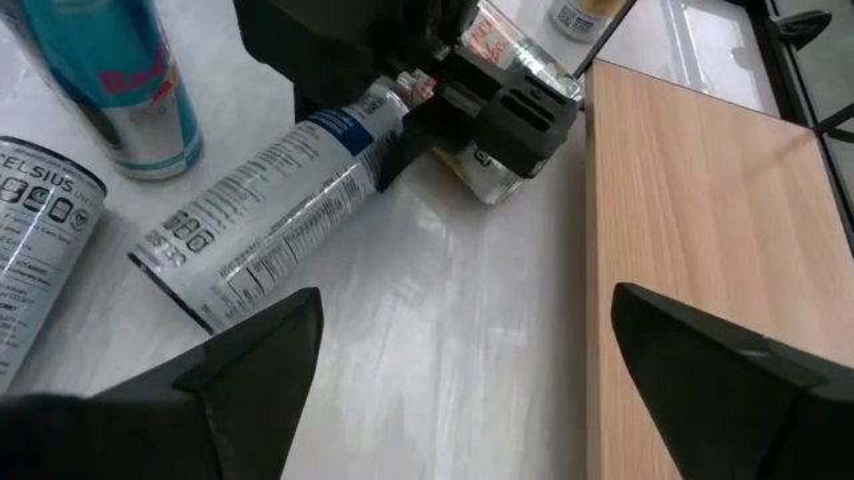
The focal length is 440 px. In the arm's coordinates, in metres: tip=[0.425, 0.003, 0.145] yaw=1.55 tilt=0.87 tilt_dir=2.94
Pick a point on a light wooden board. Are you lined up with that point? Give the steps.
Light wooden board: at (715, 227)
Going straight down, the gripper lands at: (386, 397)
Gap right in the picture ≈ 0.202 m
Gap up in the picture ≈ 0.104 m
Picture right, in the arm's axes = (cos(yaw), sin(yaw)) = (cos(1.55), sin(1.55)) = (0.021, 1.000)
Picture up, in the arm's axes = (-sin(yaw), cos(yaw)) = (-1.000, 0.021)
Move = gap right × picture right + gap up × picture up = 0.202 × (0.021, 1.000) + 0.104 × (-1.000, 0.021) = (-0.100, 0.204) m
New position = tip + move = (0.425, 0.003) + (-0.100, 0.204) = (0.325, 0.207) m
Distance to move = √((-0.100)² + 0.204²) = 0.227 m
Lined up (within 0.02 m)? 0.227 ≥ 0.02, so no
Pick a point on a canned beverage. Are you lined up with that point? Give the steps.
Canned beverage: at (218, 255)
Going straight down, the gripper lands at: (386, 397)
Gap right in the picture ≈ -0.085 m
Gap up in the picture ≈ 0.047 m
Picture right, in the arm's axes = (cos(yaw), sin(yaw)) = (cos(1.55), sin(1.55)) = (0.021, 1.000)
Picture up, in the arm's axes = (-sin(yaw), cos(yaw)) = (-1.000, 0.021)
Move = gap right × picture right + gap up × picture up = -0.085 × (0.021, 1.000) + 0.047 × (-1.000, 0.021) = (-0.049, -0.084) m
New position = tip + move = (0.425, 0.003) + (-0.049, -0.084) = (0.376, -0.081) m
Distance to move = √((-0.049)² + (-0.084)²) = 0.097 m
Lined up (within 0.02 m)? 0.097 ≥ 0.02, so no
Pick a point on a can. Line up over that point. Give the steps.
Can: at (94, 42)
Going straight down, the gripper lands at: (386, 397)
Gap right in the picture ≈ -0.133 m
Gap up in the picture ≈ 0.107 m
Picture right, in the arm's axes = (cos(yaw), sin(yaw)) = (cos(1.55), sin(1.55)) = (0.021, 1.000)
Picture up, in the arm's axes = (-sin(yaw), cos(yaw)) = (-1.000, 0.021)
Move = gap right × picture right + gap up × picture up = -0.133 × (0.021, 1.000) + 0.107 × (-1.000, 0.021) = (-0.110, -0.131) m
New position = tip + move = (0.425, 0.003) + (-0.110, -0.131) = (0.315, -0.128) m
Distance to move = √((-0.110)² + (-0.131)²) = 0.171 m
Lined up already (within 0.02 m)? 0.171 ≥ 0.02, so no
